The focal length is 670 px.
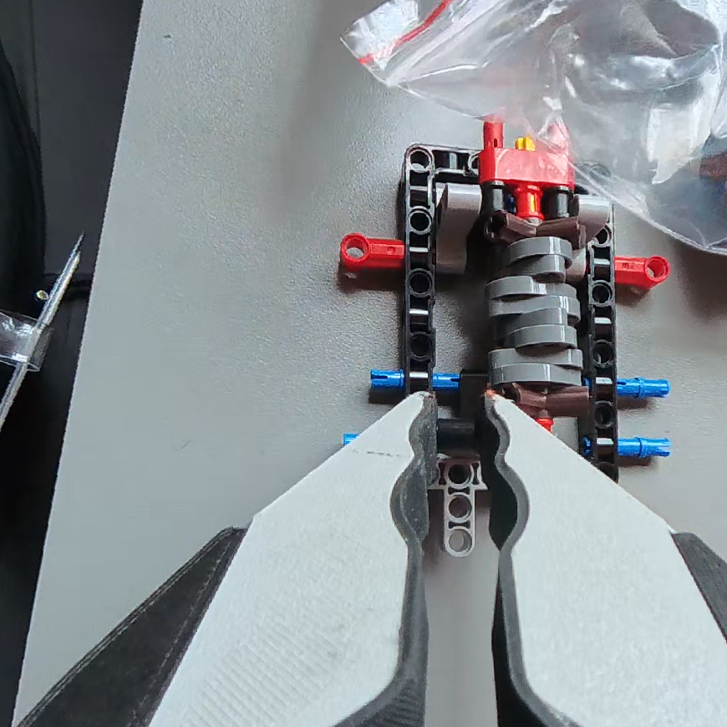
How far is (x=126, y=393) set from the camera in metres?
0.173

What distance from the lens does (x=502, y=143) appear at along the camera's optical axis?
0.555 feet

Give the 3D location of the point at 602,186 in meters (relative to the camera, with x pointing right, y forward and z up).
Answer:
(0.057, 0.159, 0.040)

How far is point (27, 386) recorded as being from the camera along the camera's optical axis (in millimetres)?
272

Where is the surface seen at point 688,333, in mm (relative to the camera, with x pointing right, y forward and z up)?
(94, 183, 8)

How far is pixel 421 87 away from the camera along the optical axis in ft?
0.477

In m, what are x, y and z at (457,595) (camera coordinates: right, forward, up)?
(0.025, 0.162, -0.059)

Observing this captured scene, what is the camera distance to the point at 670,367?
0.180m

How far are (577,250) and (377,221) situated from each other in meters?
0.054

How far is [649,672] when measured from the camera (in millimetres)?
66

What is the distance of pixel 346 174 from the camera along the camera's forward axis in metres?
0.190

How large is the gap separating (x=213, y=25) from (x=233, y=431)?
0.107 m

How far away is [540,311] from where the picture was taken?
0.506 ft

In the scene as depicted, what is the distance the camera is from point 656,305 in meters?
0.185
